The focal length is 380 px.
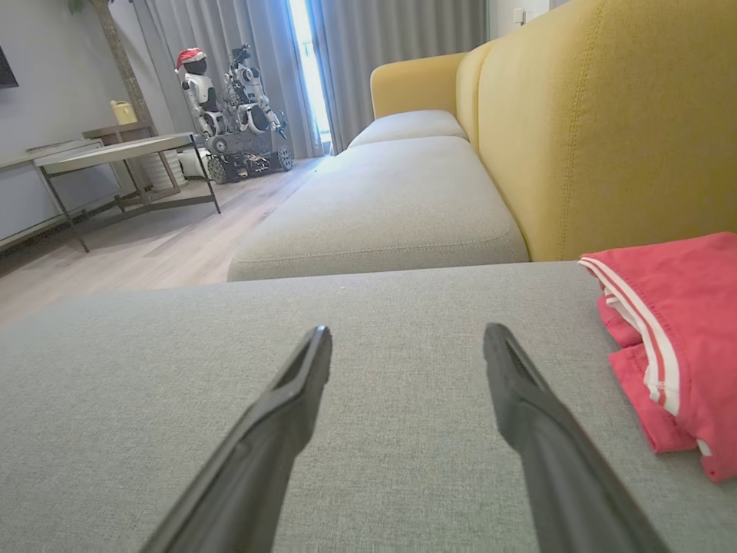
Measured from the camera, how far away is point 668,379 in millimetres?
198

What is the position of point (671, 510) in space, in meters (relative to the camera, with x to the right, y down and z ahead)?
(0.157, 0.122, 0.170)

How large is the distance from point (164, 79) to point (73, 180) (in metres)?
1.779

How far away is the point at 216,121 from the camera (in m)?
3.643

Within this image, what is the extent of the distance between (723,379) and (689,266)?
0.331ft

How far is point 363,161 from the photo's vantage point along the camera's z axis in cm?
126.7

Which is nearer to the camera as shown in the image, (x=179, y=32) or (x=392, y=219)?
(x=392, y=219)

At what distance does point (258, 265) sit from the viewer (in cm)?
71.1

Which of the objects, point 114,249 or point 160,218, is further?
point 160,218

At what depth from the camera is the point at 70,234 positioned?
8.485 ft

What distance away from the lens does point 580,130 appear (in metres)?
0.497

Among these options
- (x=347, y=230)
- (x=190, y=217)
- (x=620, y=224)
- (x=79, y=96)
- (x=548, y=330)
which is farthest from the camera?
(x=79, y=96)

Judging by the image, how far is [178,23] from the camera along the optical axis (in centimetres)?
356.9

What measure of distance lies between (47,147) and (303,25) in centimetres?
223.4

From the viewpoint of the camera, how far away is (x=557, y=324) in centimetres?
31.4

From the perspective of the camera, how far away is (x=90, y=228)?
103.36 inches

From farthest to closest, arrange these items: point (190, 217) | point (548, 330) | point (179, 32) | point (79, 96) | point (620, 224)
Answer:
point (179, 32) → point (79, 96) → point (190, 217) → point (620, 224) → point (548, 330)

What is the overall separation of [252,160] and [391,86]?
1364 millimetres

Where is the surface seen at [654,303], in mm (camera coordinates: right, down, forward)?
(206, 19, 252)

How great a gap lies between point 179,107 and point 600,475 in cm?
443.1

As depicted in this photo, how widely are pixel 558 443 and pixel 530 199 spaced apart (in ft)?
2.159

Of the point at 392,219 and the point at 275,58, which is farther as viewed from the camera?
the point at 275,58

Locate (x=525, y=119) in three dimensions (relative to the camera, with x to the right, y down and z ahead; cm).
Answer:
(28.5, -28.5, 68.2)
